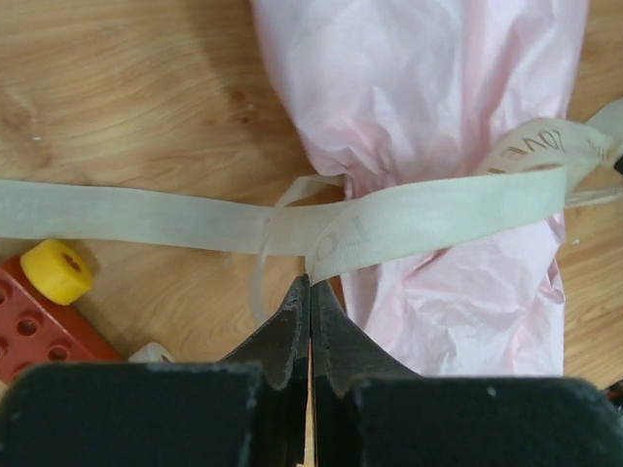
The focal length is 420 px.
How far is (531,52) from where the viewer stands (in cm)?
17.4

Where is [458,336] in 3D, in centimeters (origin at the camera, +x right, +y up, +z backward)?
(7.5, -5.3, -21.5)

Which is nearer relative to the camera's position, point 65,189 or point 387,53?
point 387,53

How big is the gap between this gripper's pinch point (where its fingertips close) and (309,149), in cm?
5.8

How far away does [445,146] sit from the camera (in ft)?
0.57

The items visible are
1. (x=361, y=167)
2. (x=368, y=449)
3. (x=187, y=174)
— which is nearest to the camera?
(x=368, y=449)

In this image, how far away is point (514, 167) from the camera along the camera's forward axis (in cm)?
17.8

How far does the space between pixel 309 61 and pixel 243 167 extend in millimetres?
69

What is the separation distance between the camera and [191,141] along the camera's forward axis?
19.7 cm

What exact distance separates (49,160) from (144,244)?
5.3 cm

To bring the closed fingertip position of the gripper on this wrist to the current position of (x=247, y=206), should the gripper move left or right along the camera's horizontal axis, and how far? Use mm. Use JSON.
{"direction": "left", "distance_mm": 32}

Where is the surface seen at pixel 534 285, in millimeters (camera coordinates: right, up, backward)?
(111, -26, -207)

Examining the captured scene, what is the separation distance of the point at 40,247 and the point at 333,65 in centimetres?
13.6

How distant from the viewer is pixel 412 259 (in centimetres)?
19.4

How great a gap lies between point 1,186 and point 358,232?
0.495 ft

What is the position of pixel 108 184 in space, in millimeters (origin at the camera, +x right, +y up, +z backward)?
(-91, 22, -189)

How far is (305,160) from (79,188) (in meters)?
0.10

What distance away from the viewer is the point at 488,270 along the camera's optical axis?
204 mm

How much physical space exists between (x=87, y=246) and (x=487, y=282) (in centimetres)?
19.1

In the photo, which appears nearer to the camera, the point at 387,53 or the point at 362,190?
the point at 387,53

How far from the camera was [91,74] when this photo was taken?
0.585ft

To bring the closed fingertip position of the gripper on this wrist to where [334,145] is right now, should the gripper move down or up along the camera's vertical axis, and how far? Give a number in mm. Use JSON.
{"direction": "up", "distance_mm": 54}

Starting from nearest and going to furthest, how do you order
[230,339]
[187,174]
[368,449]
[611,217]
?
[368,449], [187,174], [230,339], [611,217]

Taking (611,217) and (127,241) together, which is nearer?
(127,241)

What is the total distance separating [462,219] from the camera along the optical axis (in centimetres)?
14.7

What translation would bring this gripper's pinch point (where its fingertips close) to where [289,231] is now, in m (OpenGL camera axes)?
(-0.011, 0.020, -0.063)

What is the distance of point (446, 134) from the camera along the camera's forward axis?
0.17m
